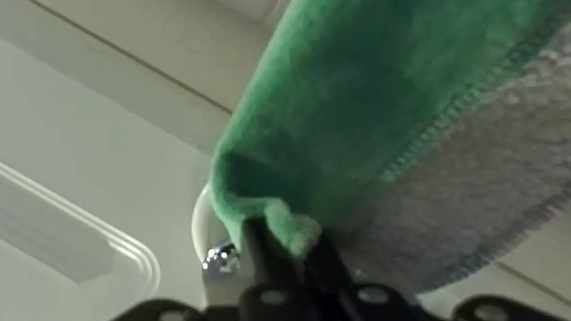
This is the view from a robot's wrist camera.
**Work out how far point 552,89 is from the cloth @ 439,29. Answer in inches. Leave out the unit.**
1.0

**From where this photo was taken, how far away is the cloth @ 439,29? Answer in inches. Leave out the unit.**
5.9

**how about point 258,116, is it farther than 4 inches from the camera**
yep

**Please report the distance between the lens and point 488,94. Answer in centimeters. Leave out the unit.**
15.4

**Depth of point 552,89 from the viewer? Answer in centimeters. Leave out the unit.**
15.3

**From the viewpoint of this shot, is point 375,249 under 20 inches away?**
yep

